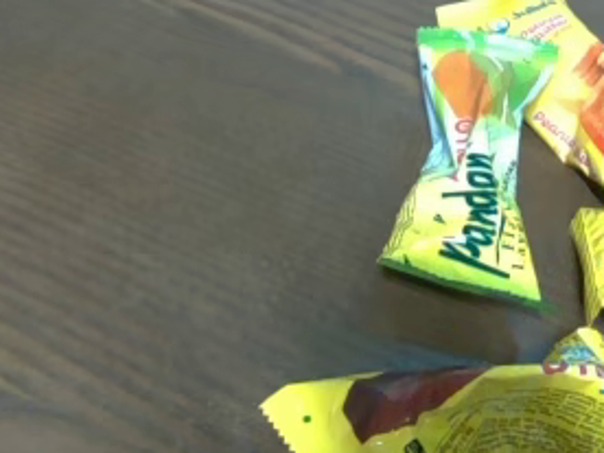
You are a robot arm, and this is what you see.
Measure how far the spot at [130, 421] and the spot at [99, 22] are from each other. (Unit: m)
0.184
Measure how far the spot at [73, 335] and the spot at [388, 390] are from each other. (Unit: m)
0.101
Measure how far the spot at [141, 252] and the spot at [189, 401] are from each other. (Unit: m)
0.057
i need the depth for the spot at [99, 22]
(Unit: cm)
31.4
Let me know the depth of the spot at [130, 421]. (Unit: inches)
8.3
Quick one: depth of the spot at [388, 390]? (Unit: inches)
7.5
